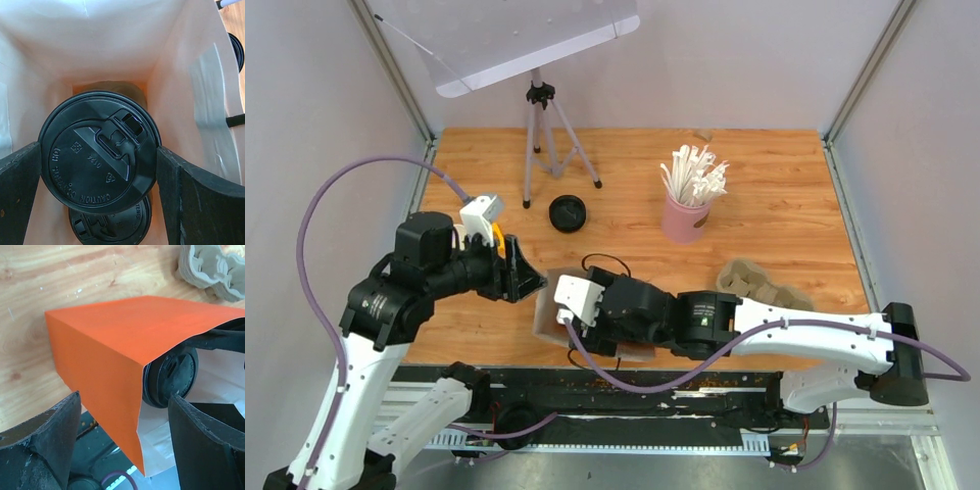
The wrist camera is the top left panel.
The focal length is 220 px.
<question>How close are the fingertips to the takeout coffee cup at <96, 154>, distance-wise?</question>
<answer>The gap from the gripper tips to the takeout coffee cup at <96, 154> is around 0.3 in.</answer>
